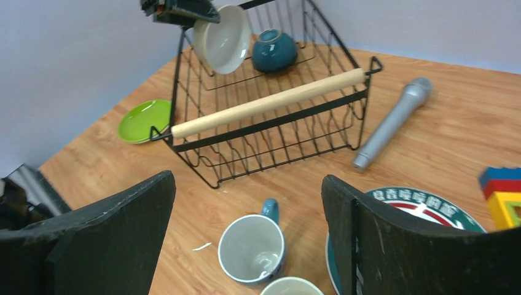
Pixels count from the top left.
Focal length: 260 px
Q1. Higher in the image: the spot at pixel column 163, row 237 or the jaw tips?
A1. the jaw tips

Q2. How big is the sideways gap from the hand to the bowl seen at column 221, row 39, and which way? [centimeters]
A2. 6.1 cm left

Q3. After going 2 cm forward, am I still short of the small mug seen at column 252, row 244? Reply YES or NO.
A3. YES

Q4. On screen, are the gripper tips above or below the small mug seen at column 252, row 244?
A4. above

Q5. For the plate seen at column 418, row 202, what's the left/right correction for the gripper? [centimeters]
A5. 23.3 cm right

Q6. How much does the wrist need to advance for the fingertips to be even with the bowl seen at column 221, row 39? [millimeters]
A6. 370 mm

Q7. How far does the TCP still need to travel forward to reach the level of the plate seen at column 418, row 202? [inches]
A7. 3.7 in

